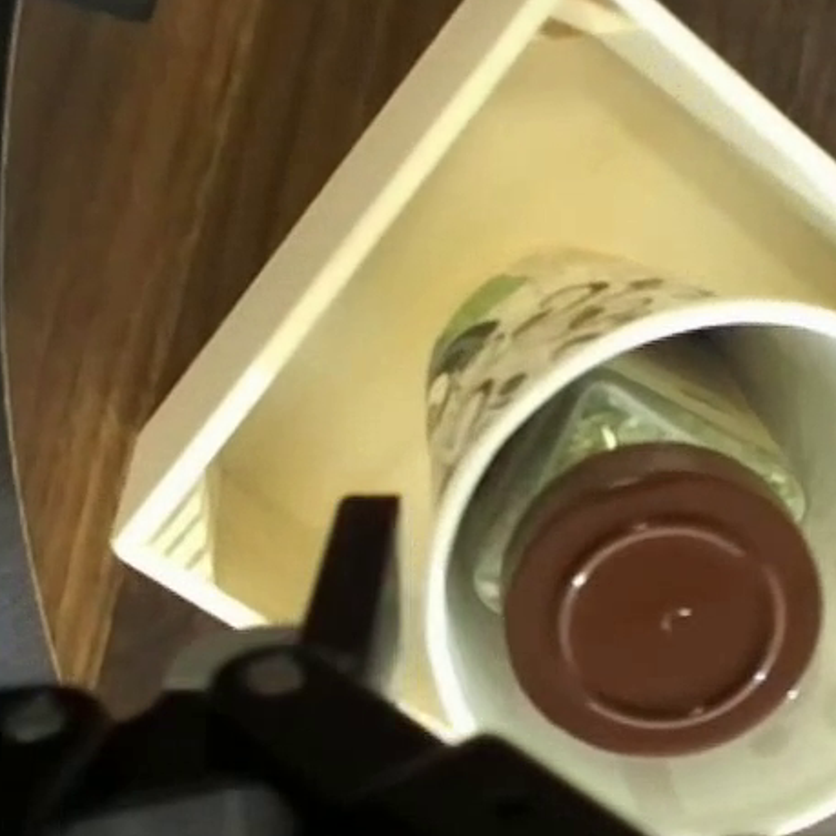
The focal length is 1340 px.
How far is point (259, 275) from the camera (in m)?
0.285
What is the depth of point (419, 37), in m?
0.279
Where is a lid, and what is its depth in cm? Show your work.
Pixel: (663, 591)
Edge pixels: (505, 599), (818, 599)
Span in pixels = 818 - 505 = 313 px
Physical span ≈ 4.3 cm
Distance from the camera = focal length * physical span / span in pixels = 1340 * 4.3 / 313 = 18.4 cm
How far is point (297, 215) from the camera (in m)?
0.286
